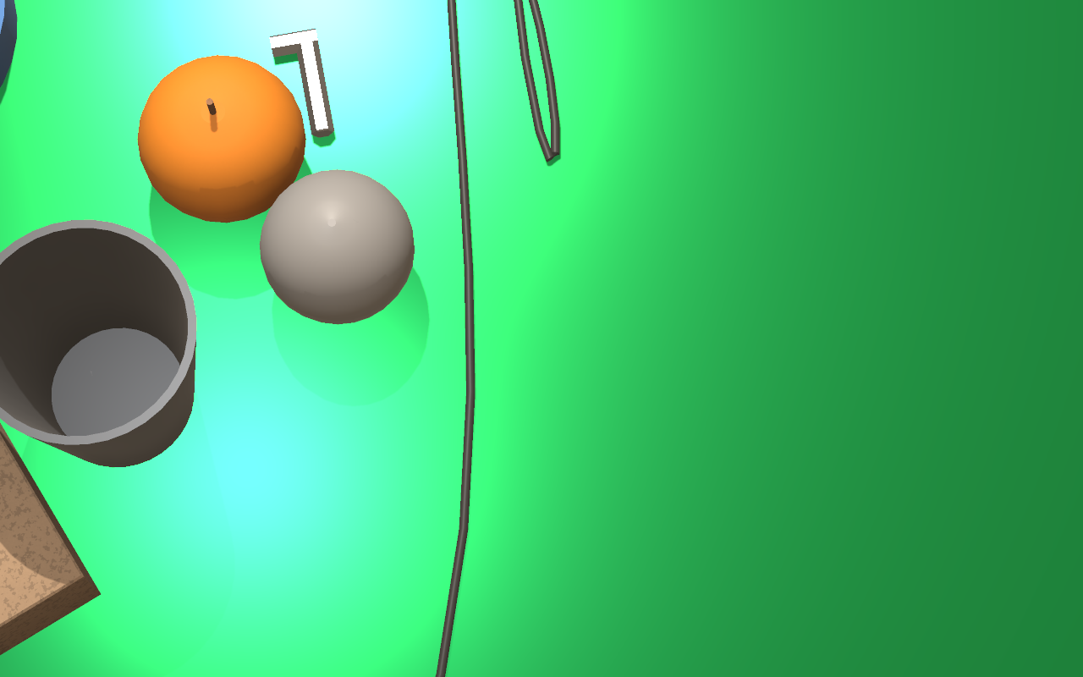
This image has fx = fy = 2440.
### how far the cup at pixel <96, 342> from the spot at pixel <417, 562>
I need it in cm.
14.6

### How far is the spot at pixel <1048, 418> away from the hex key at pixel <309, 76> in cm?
30.9

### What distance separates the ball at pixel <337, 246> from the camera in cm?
86.9

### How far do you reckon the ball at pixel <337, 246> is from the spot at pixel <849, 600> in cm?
22.7

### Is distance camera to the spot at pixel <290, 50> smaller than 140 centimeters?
Yes

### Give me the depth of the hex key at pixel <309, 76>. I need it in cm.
93.7

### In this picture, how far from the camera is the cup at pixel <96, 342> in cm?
91.2

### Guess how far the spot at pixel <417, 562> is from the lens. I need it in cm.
89.5

